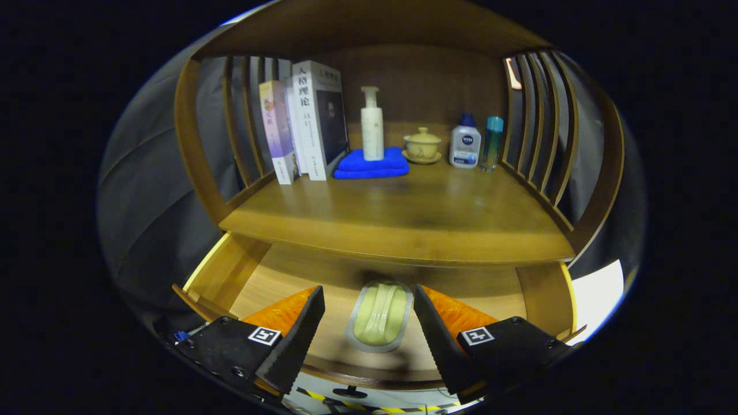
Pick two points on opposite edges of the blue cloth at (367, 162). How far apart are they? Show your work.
Real size ≈ 12.7 cm
Opposite edges: (338, 164), (406, 161)
Size in pixels = √((406 − 338)² + (164 − 161)²) = 68 px
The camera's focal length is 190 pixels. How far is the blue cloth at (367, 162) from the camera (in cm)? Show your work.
Depth = focal length × real size / size in pixels = 190 × 12.7 / 68 = 35.5 cm
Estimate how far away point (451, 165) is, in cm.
38.5
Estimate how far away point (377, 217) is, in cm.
24.3
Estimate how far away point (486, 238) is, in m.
0.192
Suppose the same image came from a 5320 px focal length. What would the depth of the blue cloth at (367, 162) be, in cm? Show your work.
Depth = focal length × real size / size in pixels = 5320 × 12.7 / 68 = 993.6 cm
